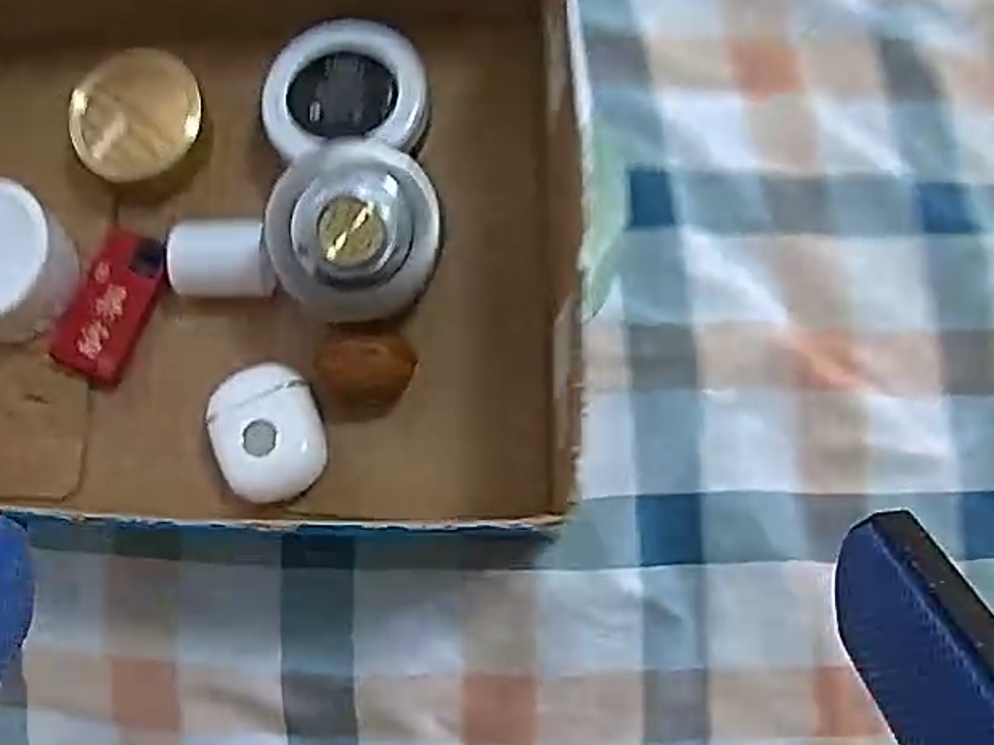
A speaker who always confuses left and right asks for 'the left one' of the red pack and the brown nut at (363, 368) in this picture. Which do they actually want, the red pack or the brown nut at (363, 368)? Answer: The brown nut
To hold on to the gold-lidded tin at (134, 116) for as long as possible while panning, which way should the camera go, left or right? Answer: Left
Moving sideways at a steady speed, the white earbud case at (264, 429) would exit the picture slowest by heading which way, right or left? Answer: Right
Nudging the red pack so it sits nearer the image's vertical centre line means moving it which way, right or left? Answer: Right
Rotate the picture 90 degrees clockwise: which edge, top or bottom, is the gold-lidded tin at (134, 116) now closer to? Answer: Top
